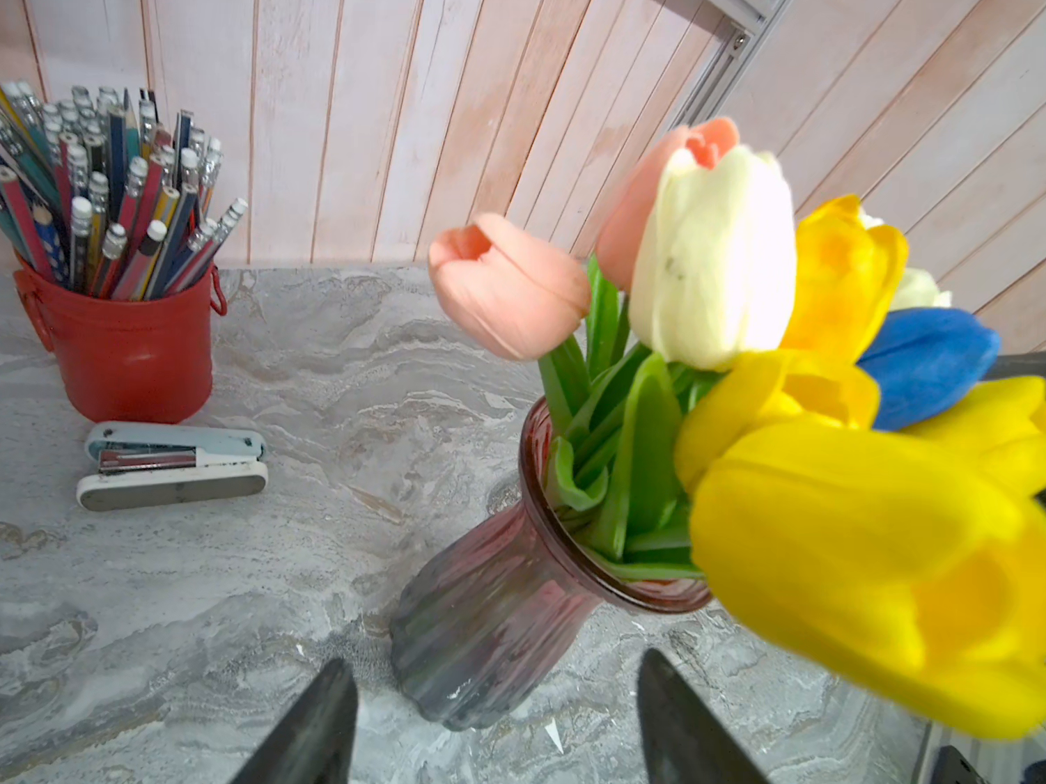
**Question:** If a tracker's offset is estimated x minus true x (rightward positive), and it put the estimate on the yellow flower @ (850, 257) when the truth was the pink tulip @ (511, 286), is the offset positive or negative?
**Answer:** Positive.

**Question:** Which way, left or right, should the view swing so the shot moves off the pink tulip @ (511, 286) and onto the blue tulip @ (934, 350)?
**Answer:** Right.

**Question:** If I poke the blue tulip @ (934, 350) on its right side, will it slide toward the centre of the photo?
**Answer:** Yes.

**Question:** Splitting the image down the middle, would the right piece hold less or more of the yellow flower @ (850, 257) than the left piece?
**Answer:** More.

